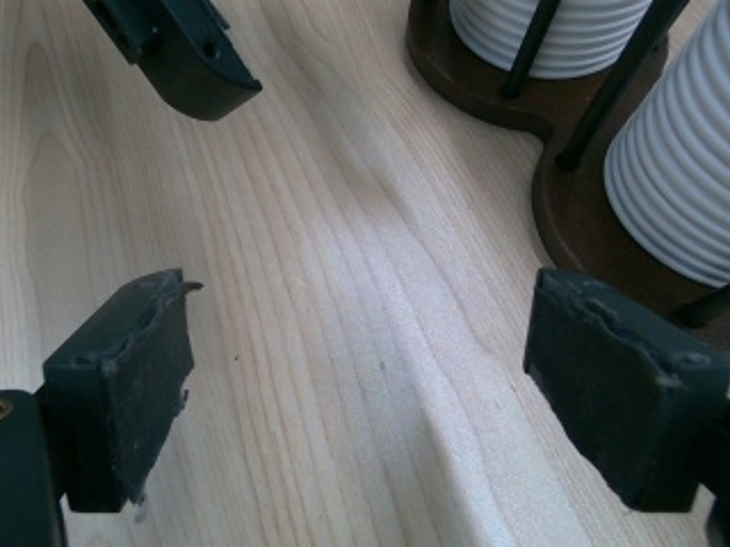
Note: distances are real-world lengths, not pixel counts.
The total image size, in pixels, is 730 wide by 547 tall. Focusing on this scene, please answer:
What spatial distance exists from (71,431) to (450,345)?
12.2 centimetres

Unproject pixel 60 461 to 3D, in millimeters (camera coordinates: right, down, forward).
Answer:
(-41, 25, 62)

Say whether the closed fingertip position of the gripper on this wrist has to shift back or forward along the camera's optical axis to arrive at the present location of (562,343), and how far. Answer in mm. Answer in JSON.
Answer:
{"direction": "back", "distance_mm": 23}

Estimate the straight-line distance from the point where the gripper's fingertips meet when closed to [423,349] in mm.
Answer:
58

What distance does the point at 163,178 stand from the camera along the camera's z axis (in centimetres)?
18.8

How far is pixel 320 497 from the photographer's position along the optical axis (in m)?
0.142

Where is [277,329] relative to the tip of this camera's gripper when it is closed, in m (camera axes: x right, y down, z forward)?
(-0.028, 0.012, 0.051)

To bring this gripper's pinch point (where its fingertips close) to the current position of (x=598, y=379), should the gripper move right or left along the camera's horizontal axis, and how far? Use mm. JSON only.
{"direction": "right", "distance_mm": 38}

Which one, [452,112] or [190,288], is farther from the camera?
[452,112]

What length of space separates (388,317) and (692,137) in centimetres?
9.9

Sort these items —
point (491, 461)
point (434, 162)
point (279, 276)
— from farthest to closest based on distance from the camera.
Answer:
point (434, 162), point (279, 276), point (491, 461)

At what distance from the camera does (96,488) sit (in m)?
0.065

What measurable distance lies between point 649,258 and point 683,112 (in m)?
0.047

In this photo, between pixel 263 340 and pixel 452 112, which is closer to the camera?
pixel 263 340

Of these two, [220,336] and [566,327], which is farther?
[220,336]

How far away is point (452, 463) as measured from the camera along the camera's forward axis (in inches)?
5.84

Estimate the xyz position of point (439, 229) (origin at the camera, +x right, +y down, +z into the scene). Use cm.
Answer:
(2.6, -1.6, 18.4)

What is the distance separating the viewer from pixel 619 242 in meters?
0.172

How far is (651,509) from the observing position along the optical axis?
0.241ft

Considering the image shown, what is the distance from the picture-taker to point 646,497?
7.3 cm

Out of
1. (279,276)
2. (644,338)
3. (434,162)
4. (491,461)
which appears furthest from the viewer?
(434,162)

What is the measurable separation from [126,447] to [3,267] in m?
0.144

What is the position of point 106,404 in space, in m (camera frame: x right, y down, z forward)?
(-0.034, 0.017, 0.062)

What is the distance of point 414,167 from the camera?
196 mm

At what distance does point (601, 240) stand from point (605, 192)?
20 millimetres

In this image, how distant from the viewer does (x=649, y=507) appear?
73mm

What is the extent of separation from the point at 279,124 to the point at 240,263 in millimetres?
66
